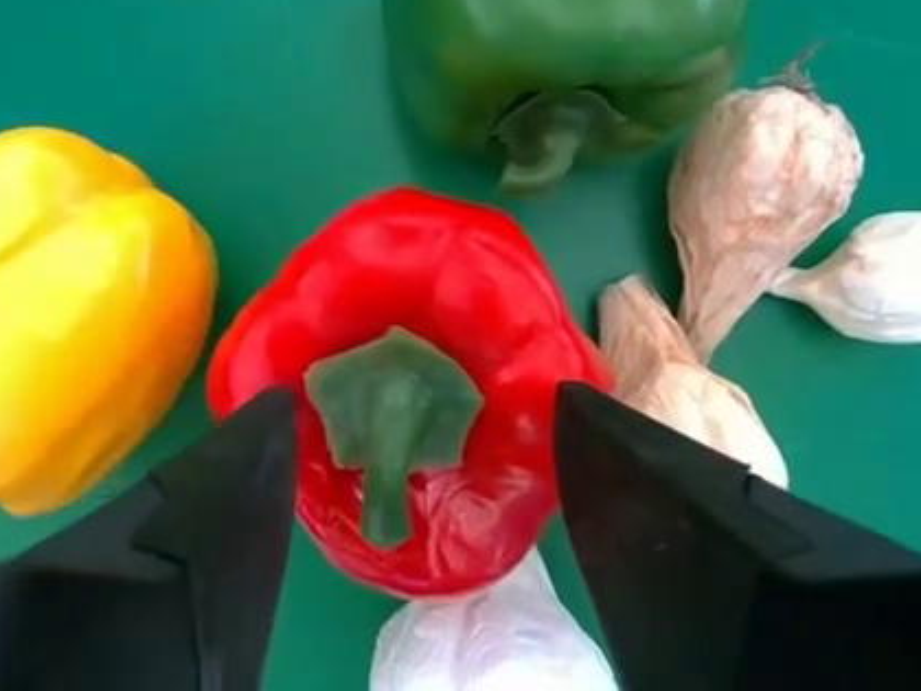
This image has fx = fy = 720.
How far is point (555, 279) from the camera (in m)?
0.197
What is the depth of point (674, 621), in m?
0.077
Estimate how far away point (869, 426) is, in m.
0.186
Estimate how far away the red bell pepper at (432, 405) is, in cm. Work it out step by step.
Physical size ≈ 6.6 cm
Edge pixels: (305, 243), (536, 536)
Size in the image = sqrt((536 - 305)^2 + (536 - 243)^2) = 373 px
Distance = focal length * physical size / size in the image = 720 * 6.6 / 373 = 12.7 cm
